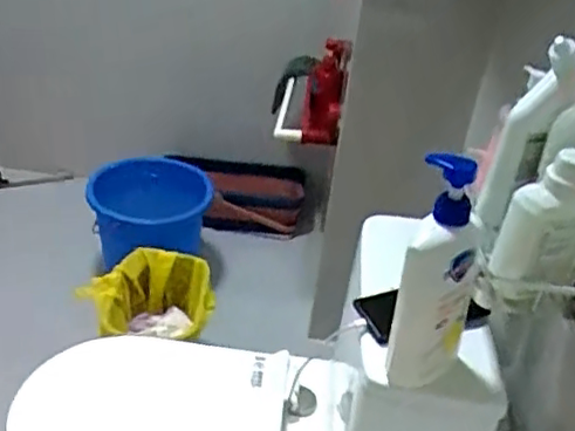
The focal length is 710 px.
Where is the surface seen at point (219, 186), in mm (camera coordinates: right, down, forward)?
(-204, -86, 2110)

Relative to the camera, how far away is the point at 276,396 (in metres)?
1.235

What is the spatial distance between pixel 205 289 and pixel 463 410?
0.793 meters

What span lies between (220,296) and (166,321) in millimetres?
592

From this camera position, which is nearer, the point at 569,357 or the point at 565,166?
the point at 565,166

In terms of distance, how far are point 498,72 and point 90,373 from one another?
101.4 centimetres

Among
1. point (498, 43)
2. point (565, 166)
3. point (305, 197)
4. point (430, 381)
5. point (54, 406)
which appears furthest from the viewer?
point (305, 197)

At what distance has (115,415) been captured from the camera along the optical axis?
1243 millimetres

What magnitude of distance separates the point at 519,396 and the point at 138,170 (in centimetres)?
104.3

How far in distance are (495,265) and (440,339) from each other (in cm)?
10.4

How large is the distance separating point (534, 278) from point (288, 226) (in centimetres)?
145.5

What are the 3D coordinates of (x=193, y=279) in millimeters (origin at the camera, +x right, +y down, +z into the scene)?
(-210, 143, 1576)

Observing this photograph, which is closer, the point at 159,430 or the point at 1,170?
the point at 159,430

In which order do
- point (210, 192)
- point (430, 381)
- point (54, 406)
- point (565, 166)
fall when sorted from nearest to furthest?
1. point (565, 166)
2. point (430, 381)
3. point (54, 406)
4. point (210, 192)

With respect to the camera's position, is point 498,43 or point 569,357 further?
point 498,43

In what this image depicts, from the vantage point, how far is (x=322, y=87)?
6.554 feet

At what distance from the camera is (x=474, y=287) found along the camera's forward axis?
803 mm

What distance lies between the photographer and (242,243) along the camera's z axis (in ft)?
7.320

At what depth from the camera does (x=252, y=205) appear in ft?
7.090

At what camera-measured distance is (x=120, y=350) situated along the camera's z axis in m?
1.235

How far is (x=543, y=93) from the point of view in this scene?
0.848m

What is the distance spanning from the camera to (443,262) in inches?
28.75

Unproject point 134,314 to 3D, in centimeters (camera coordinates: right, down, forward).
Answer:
(-35.0, 22.6, 159.8)
